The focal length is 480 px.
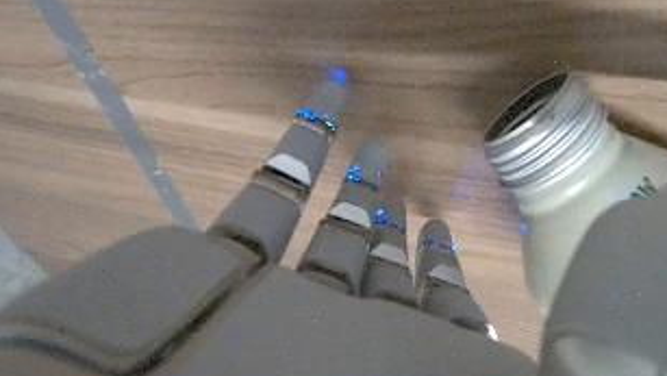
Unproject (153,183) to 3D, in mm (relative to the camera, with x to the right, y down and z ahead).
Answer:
(-101, -2, 307)

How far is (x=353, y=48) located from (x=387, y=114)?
2.8 cm

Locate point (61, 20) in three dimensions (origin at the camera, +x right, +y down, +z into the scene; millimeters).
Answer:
(-117, -69, 241)

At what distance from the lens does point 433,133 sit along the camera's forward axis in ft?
0.622

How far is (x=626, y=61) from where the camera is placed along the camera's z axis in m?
0.137

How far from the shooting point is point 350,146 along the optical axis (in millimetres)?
215

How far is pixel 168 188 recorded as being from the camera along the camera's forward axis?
0.304 metres

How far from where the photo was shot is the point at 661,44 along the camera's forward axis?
5.06 inches

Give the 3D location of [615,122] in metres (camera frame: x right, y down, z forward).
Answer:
(0.097, -0.021, 0.151)

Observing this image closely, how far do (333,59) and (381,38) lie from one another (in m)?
0.023

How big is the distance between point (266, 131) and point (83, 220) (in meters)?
0.214

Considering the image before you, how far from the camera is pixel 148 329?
2.59 inches

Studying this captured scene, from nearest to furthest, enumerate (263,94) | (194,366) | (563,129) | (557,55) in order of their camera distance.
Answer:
(194,366)
(563,129)
(557,55)
(263,94)

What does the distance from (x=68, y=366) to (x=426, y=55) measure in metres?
0.139

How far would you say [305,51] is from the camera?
0.627 ft

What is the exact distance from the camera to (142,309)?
0.068m

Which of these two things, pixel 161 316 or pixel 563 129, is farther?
pixel 563 129

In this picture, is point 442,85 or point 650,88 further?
point 442,85

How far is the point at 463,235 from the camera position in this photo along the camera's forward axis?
22.2 centimetres

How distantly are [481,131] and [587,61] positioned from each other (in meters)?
0.047

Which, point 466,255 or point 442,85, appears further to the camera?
point 466,255

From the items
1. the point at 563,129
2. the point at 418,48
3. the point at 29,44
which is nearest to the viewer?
the point at 563,129

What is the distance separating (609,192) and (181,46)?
0.582 ft
